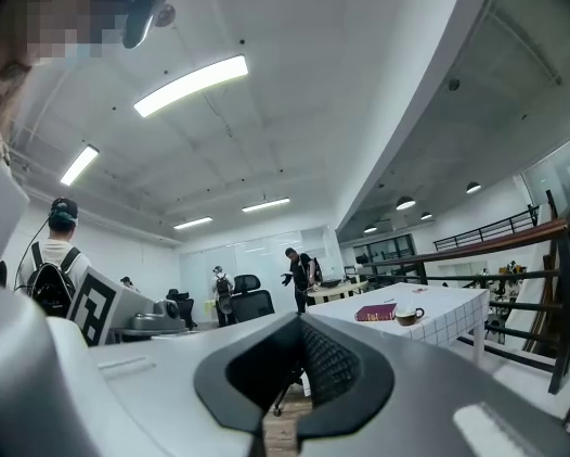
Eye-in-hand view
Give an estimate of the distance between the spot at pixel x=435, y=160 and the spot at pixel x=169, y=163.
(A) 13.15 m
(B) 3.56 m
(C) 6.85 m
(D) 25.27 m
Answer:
(C)
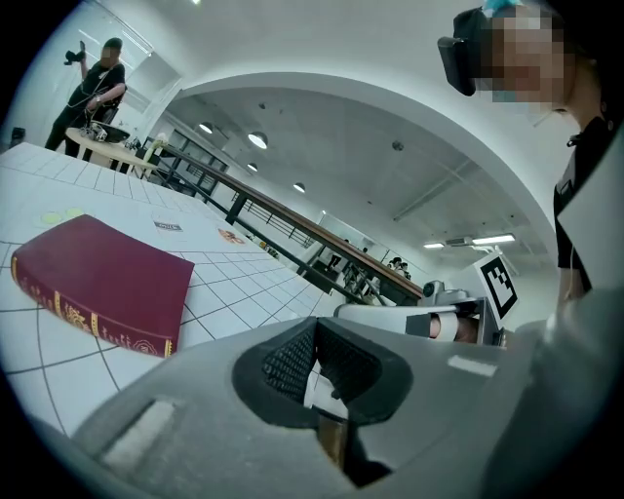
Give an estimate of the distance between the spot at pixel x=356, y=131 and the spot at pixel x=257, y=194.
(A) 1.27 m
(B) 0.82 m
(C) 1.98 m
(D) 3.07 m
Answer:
(D)
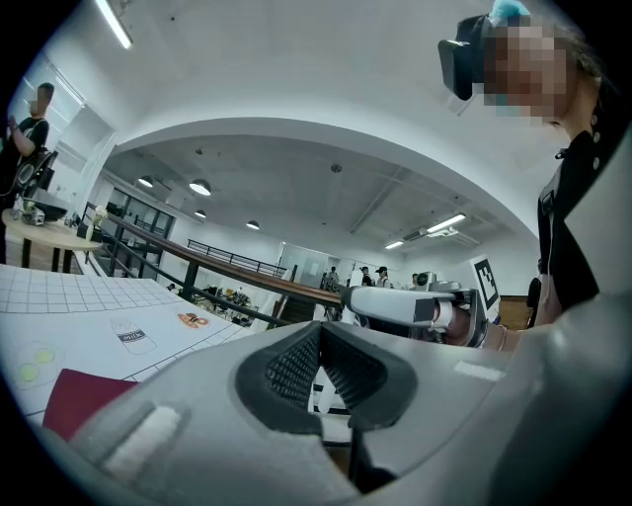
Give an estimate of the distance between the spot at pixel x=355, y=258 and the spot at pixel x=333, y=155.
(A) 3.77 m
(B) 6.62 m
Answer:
(A)
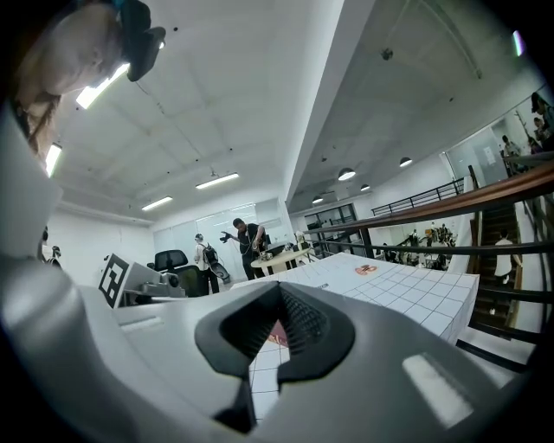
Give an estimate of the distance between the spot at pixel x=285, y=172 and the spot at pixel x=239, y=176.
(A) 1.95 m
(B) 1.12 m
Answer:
(A)
